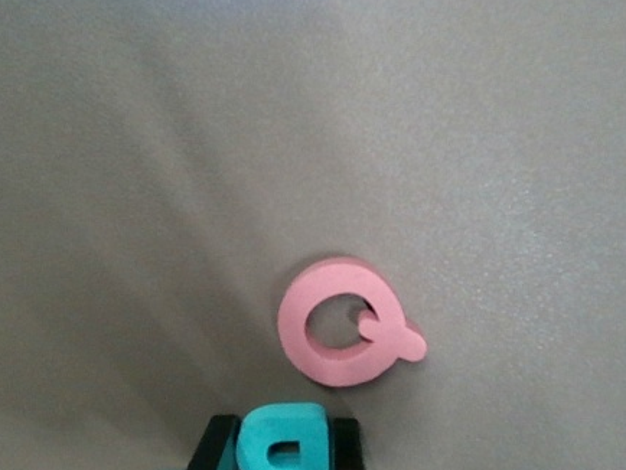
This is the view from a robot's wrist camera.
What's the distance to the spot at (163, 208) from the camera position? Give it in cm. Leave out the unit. 14.4
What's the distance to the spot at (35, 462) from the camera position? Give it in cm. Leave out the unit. 15.6
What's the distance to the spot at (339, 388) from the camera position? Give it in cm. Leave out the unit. 15.1
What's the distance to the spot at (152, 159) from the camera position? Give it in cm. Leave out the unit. 14.2
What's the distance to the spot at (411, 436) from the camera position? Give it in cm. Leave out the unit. 15.3
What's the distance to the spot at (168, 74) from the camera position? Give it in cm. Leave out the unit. 13.9
